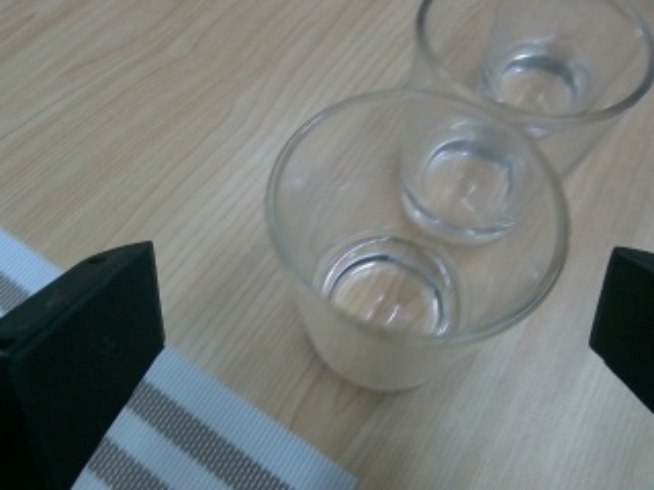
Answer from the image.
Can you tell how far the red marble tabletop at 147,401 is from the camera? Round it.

Not visible

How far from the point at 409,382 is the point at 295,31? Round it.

Approximately 21 centimeters

